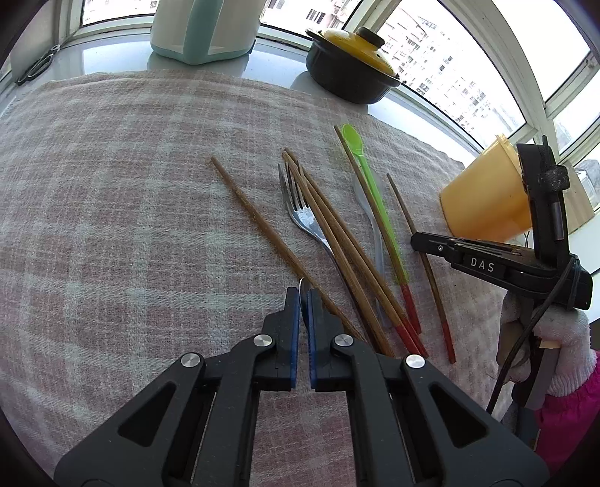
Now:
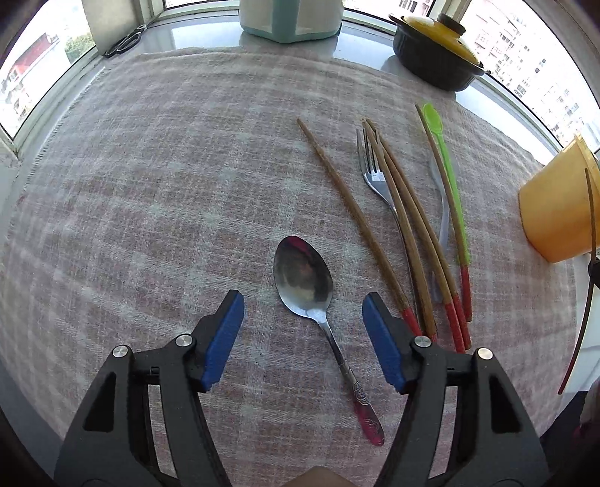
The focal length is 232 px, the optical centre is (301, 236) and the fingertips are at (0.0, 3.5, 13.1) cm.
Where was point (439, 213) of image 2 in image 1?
[371, 239]
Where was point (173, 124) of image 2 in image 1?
[76, 174]
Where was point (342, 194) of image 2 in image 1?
[272, 240]
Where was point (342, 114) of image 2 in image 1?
[258, 146]
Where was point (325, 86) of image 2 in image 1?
[238, 113]
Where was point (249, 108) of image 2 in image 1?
[158, 147]
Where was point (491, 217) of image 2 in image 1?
[418, 228]
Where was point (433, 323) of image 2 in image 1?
[388, 347]
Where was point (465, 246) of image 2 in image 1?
[401, 264]
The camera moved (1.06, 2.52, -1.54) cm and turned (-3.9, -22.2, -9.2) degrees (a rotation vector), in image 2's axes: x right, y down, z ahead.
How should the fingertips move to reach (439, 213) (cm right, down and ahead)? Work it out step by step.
In image 1: (371, 239)
Lens distortion: too large to triangulate
Estimated depth ≈ 17.5 cm
Right of the camera ≈ 12.1 cm
Down from the camera ≈ -2.0 cm
Offset = (right, down, depth) - fingertips = (12.1, -2.0, 17.5) - (0.0, 3.5, 13.1) = (12.1, -5.5, 4.4) cm
Would closing now pinch that exact spot? no
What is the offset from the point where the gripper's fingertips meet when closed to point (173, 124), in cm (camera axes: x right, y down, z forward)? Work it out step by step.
In image 1: (76, 174)
Lens distortion: too large to triangulate
Estimated depth ≈ 17.4 cm
Right of the camera ≈ -12.0 cm
Down from the camera ≈ -10.5 cm
Offset = (right, down, depth) - fingertips = (-12.0, -10.5, 17.4) - (0.0, 3.5, 13.1) = (-12.0, -14.0, 4.3) cm
Would closing now pinch that exact spot? no
